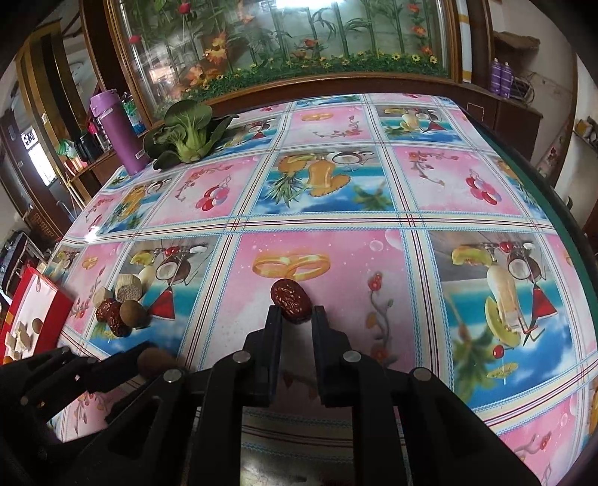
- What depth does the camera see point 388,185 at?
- Roughly 194 mm from the viewpoint.
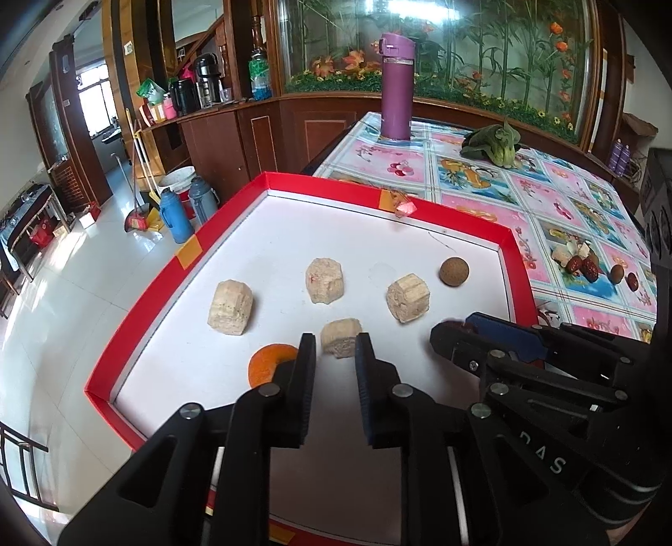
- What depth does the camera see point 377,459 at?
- Roughly 106 mm from the viewpoint.
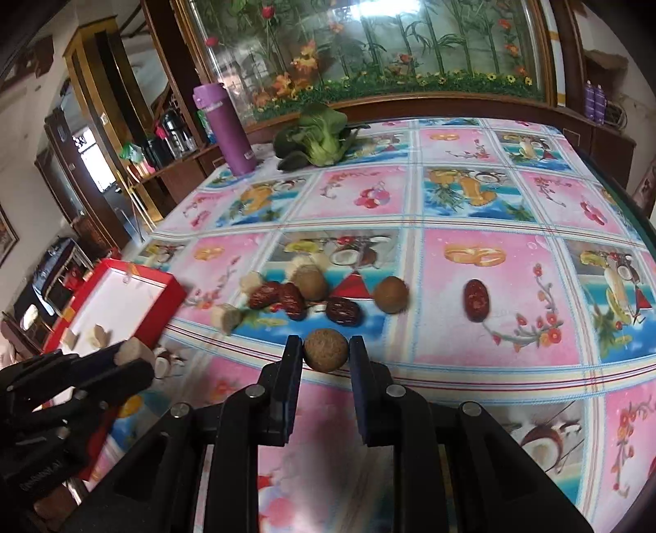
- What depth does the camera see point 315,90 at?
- Roughly 1018 mm from the viewpoint.
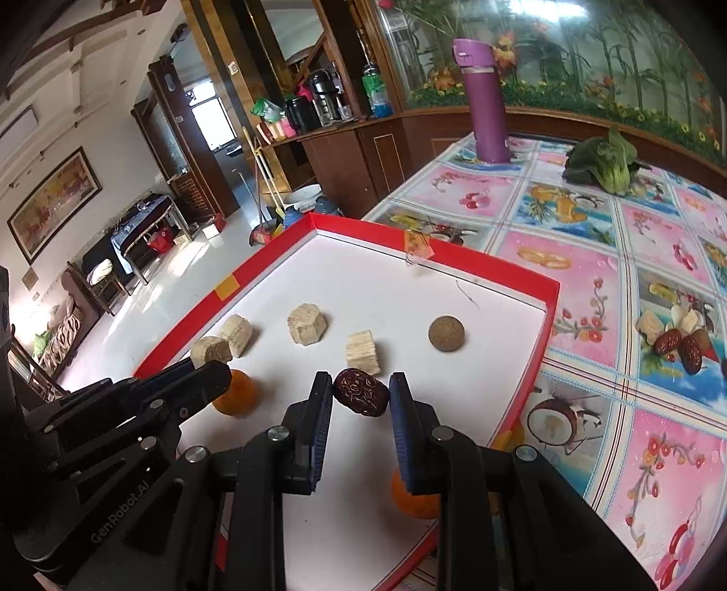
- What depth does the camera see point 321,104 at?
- Roughly 1343 mm from the viewpoint.
